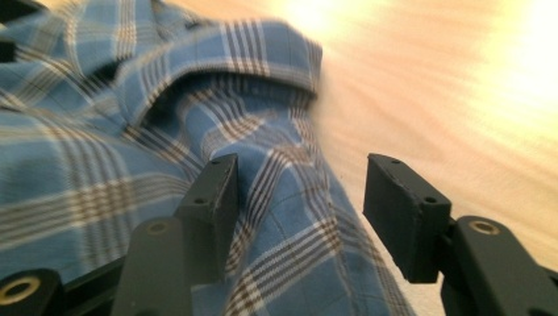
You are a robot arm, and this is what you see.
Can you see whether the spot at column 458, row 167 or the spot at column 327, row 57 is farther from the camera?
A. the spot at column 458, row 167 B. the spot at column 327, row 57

B

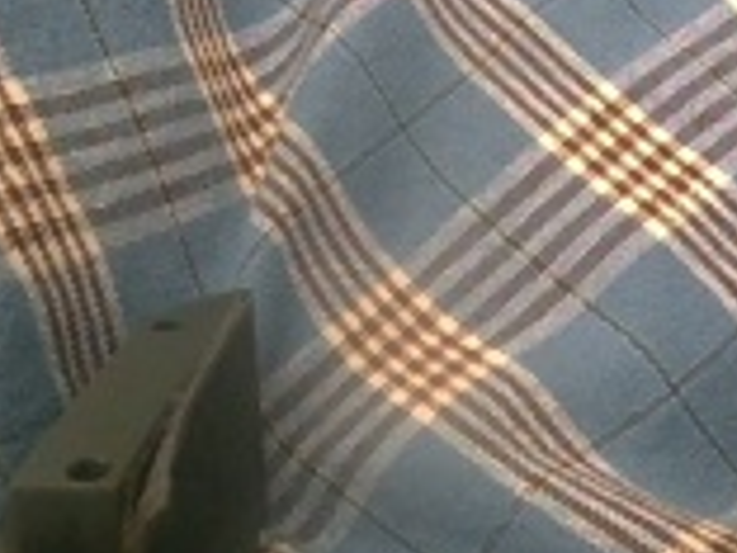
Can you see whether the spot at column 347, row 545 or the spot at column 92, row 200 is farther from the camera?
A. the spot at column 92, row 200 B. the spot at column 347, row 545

A

